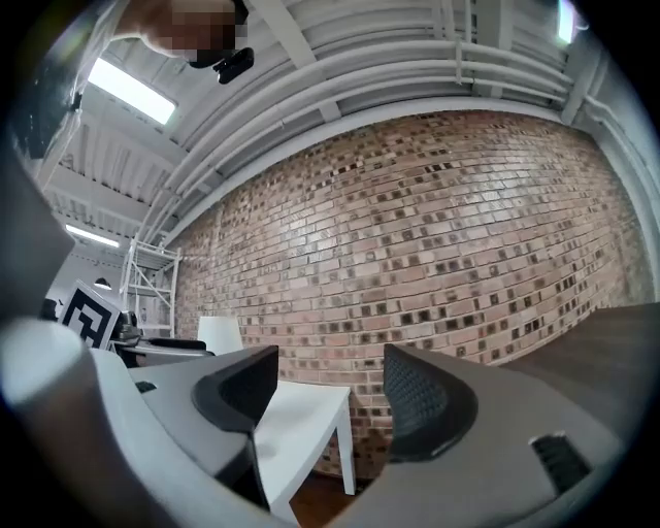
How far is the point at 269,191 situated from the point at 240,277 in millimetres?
693

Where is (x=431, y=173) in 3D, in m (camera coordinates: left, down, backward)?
(-0.545, -0.509, -0.693)

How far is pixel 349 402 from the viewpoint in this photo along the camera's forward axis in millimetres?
593

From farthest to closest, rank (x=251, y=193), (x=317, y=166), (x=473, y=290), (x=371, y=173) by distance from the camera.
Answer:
(x=251, y=193)
(x=317, y=166)
(x=371, y=173)
(x=473, y=290)

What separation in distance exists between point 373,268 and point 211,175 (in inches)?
88.47

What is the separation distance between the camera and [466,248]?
0.569 meters

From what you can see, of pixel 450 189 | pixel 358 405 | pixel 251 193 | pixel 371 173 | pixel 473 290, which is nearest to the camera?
pixel 473 290

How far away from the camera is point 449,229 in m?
0.612

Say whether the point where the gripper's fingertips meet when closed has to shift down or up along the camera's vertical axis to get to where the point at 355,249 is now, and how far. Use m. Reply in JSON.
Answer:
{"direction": "up", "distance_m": 0.138}

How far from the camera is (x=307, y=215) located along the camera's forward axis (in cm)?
90.6

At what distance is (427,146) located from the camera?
2.400 ft

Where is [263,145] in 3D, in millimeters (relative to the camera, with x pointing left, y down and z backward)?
(805, -1415, -1467)

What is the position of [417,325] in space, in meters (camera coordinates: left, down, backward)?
(-0.358, 0.248, -0.584)

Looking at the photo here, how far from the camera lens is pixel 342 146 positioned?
0.951 meters

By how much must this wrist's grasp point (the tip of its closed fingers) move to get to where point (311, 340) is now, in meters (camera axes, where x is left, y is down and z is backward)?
(0.093, 0.318, -0.620)

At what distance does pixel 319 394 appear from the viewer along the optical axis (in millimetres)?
572

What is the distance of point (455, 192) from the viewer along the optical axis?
0.629m

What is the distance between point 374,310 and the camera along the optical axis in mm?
658

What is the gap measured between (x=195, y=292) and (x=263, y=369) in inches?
67.83

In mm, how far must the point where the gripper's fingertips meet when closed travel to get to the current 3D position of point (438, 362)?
76

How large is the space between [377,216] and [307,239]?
0.400 meters

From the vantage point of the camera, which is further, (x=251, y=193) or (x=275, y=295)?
(x=251, y=193)

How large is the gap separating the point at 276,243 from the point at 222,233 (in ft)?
2.348

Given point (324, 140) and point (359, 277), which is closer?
point (359, 277)

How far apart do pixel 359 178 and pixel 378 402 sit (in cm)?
116.8

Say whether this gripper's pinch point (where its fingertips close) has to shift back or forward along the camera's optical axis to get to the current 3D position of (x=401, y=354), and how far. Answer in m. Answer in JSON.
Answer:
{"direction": "back", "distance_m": 0.030}

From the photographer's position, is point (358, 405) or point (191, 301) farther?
point (191, 301)
